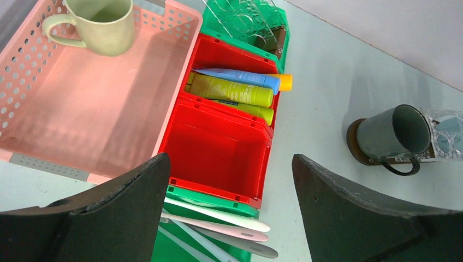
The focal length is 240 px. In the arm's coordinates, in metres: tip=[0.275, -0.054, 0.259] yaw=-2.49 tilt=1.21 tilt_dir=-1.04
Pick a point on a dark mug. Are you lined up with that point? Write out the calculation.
Dark mug: at (394, 133)
Spot straight below the gripper: (194, 185)
Offset right in the image ≈ 0.325 m
Offset up in the image ≈ 0.088 m
Image right, in the arm's axes = (cos(yaw), sin(yaw)) = (cos(-2.49), sin(-2.49)) = (-0.795, -0.606)
Image up, in the arm's axes = (-sin(yaw), cos(yaw)) = (0.606, -0.795)
Move = offset right · image right + offset up · image up = 0.325 · (-0.795, -0.606) + 0.088 · (0.606, -0.795) = (-0.205, -0.267) m
New position = tip + move = (0.275, -0.054) + (-0.205, -0.267) = (0.070, -0.321) m
Distance to move = √((-0.205)² + (-0.267)²) = 0.337 m
Lined up (within 0.02 m)? 0.337 ≥ 0.02, so no
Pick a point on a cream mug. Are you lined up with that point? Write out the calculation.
Cream mug: at (108, 39)
Spot straight below the gripper: (194, 185)
Offset right in the image ≈ -0.136 m
Offset up in the image ≈ 0.214 m
Image right, in the arm's axes = (cos(yaw), sin(yaw)) = (cos(-2.49), sin(-2.49)) = (-0.795, -0.606)
Image up, in the arm's axes = (-sin(yaw), cos(yaw)) = (0.606, -0.795)
Move = offset right · image right + offset up · image up = -0.136 · (-0.795, -0.606) + 0.214 · (0.606, -0.795) = (0.238, -0.088) m
New position = tip + move = (0.275, -0.054) + (0.238, -0.088) = (0.513, -0.142) m
Distance to move = √(0.238² + (-0.088)²) = 0.254 m
Lined up (within 0.02 m)? 0.254 ≥ 0.02, so no
